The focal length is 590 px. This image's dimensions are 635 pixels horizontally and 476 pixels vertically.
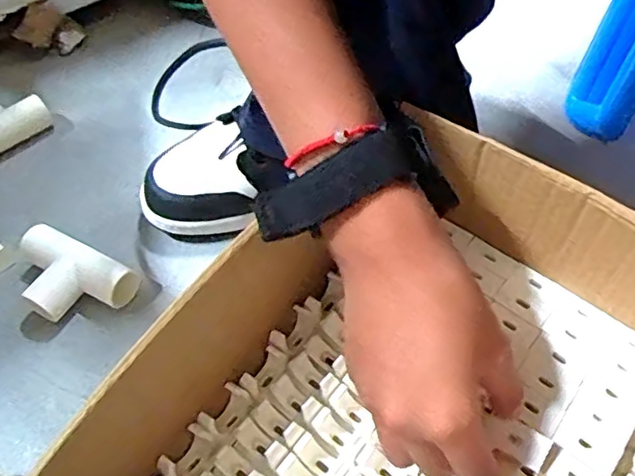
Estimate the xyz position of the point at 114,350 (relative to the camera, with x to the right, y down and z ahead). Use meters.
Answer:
(-0.138, 0.076, 0.407)

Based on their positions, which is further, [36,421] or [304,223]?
[36,421]

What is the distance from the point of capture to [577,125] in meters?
0.51

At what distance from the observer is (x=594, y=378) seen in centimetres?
32.8

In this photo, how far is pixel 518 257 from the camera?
1.203 feet

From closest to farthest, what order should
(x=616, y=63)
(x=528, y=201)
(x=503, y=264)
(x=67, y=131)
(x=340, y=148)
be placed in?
1. (x=340, y=148)
2. (x=528, y=201)
3. (x=503, y=264)
4. (x=616, y=63)
5. (x=67, y=131)

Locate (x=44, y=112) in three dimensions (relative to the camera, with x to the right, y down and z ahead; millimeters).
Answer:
(-238, -110, 524)

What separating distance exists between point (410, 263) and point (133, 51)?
1.476ft

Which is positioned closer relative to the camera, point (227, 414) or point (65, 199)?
point (227, 414)

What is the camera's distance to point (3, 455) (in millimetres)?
366

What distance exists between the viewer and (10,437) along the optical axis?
1.228ft

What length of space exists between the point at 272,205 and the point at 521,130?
1.071ft

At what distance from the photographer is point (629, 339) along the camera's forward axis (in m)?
0.34

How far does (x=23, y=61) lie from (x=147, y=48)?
0.12 meters

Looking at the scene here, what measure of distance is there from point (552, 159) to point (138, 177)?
1.160ft

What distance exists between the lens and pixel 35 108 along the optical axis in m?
0.52

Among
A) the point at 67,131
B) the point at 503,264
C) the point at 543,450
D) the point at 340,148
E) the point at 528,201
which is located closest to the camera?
the point at 340,148

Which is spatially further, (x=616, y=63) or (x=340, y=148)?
(x=616, y=63)

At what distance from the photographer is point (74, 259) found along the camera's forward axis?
41.7 centimetres

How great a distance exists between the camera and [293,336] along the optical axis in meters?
0.39

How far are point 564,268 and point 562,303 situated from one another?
0.02 metres

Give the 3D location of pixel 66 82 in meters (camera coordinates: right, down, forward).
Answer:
(-0.240, -0.149, 0.571)

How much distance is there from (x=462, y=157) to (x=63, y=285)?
27.9cm
